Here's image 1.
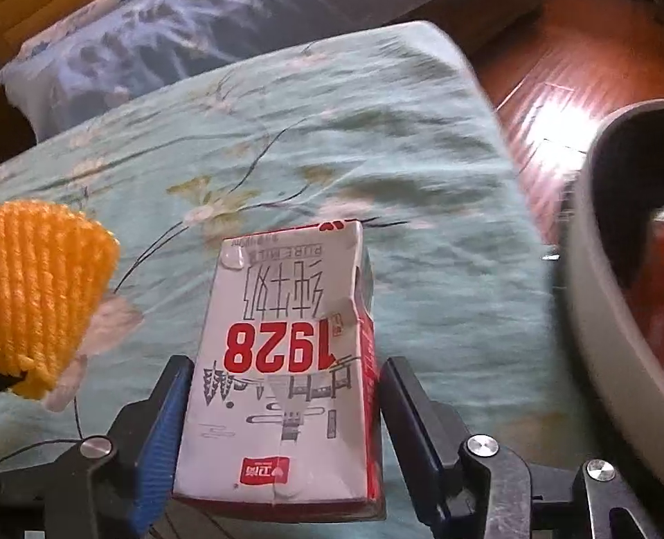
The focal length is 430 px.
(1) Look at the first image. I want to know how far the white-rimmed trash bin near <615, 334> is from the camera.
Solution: 0.103 m
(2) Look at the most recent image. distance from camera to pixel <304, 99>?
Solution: 0.302 m
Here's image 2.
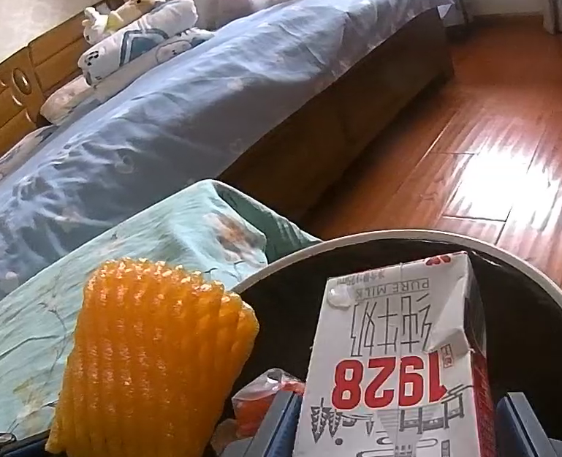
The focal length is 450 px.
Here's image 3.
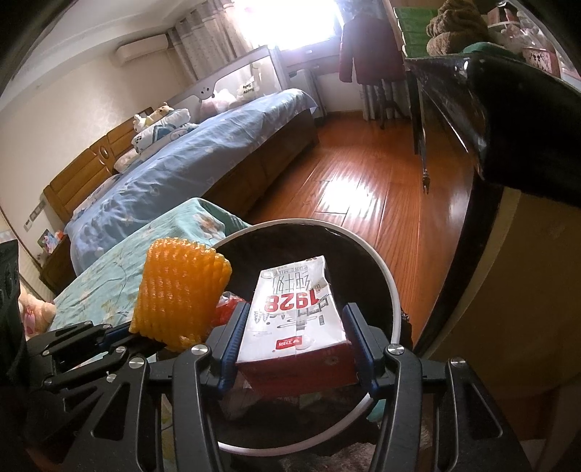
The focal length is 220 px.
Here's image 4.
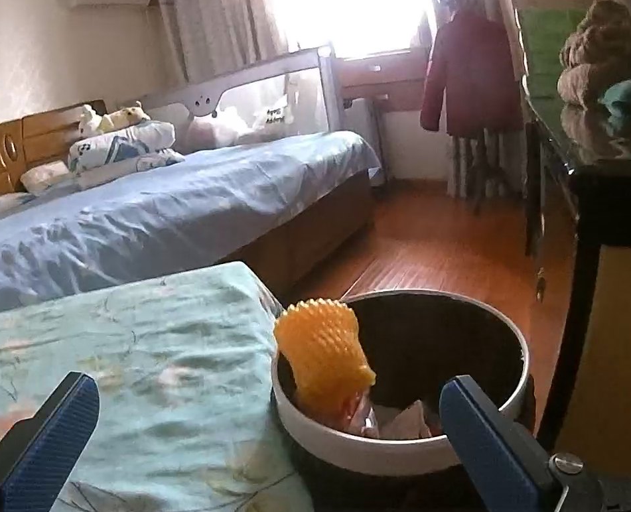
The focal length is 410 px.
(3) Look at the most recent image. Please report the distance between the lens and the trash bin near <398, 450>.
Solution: 0.213 m
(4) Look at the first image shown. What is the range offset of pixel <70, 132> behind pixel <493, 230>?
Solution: 0.269 m
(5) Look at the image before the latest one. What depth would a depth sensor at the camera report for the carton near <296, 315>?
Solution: 0.101 m
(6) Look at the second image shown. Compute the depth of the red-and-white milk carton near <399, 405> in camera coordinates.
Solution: 0.097 m
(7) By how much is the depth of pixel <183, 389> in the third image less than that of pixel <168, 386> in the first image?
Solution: 0.044 m
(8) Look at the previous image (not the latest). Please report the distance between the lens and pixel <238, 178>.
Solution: 1.038 m
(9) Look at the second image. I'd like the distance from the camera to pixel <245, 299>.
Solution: 0.237 m
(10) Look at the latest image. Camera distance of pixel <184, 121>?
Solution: 2.474 m
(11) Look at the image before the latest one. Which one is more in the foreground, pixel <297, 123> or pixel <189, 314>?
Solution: pixel <189, 314>
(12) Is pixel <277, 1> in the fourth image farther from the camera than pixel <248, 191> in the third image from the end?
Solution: yes
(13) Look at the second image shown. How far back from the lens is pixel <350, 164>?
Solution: 1.416 m
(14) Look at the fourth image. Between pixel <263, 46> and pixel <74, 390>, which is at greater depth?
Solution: pixel <263, 46>
